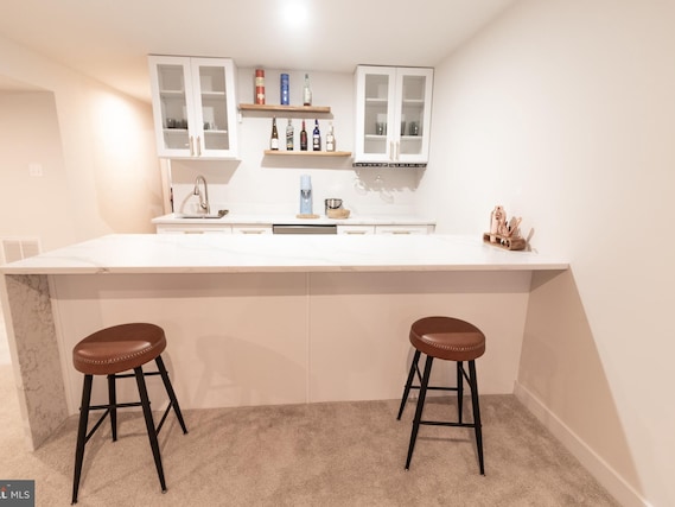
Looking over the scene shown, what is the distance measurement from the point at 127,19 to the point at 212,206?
1813 millimetres

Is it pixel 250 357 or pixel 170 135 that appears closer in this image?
pixel 250 357

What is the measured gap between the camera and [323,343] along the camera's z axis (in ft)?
6.35

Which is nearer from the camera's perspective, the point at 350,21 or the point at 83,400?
the point at 83,400

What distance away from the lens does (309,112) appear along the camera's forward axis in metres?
3.68

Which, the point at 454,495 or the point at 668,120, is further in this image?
the point at 454,495

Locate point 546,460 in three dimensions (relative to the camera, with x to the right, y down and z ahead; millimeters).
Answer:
(955, 944, 1640)

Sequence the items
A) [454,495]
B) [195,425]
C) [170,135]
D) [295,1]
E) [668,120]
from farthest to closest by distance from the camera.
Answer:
[170,135]
[295,1]
[195,425]
[454,495]
[668,120]

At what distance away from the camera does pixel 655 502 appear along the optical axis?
1.30m

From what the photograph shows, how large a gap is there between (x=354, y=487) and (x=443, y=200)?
8.10 feet

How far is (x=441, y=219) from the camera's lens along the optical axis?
3.26 metres

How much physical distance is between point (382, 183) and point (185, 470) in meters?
3.22

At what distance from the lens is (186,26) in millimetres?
2537

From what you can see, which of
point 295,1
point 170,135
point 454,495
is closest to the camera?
point 454,495

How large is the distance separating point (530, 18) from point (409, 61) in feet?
4.55

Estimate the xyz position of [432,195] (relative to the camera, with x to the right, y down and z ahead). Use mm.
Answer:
(935, -573, 3519)

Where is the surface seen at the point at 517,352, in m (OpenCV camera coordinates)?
(1.05, 0.57, 2.08)

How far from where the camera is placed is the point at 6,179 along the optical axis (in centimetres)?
342

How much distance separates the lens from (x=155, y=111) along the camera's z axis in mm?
3250

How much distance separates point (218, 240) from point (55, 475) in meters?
1.26

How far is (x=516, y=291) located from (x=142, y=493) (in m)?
2.02

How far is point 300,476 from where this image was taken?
1.52 m

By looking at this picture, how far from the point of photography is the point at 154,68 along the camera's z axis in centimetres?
311
